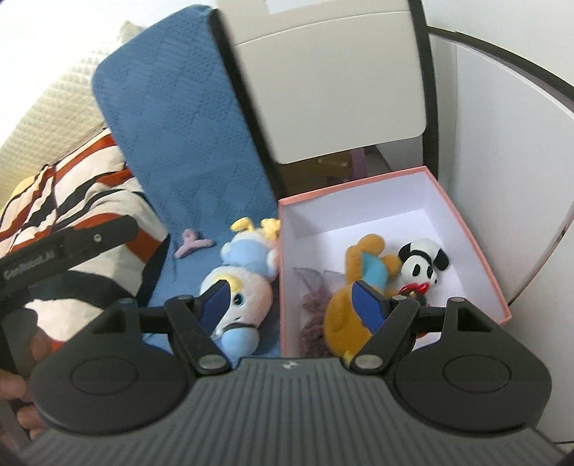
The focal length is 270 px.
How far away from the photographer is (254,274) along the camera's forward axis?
0.442m

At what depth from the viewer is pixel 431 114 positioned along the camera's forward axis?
0.377m

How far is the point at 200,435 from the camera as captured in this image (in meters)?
0.035

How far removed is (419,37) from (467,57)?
146 mm

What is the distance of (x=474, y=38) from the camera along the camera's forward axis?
0.288 m

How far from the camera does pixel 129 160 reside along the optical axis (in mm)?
521

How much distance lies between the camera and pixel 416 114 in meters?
0.354

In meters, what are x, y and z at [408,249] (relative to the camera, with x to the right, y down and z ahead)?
(0.205, 0.041, 0.438)

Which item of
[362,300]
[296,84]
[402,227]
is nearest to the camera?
[362,300]

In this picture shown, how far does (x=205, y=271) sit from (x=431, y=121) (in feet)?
1.859

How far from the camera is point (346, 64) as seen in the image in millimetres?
320

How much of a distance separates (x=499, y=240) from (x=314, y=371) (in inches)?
20.91

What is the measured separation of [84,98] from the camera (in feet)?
2.476

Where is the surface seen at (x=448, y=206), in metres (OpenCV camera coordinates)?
(0.280, -0.035, 0.419)

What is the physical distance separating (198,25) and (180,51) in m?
0.057

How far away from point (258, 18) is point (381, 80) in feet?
0.645

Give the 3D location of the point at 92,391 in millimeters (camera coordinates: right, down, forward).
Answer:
(-45, 38, 38)

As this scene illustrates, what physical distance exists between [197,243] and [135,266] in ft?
0.590

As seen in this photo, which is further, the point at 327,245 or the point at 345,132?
the point at 327,245

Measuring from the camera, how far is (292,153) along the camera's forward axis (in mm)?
425

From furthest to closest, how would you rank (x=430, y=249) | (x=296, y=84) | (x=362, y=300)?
1. (x=430, y=249)
2. (x=296, y=84)
3. (x=362, y=300)

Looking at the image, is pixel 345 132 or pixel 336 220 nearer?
pixel 345 132

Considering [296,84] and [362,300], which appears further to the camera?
[296,84]
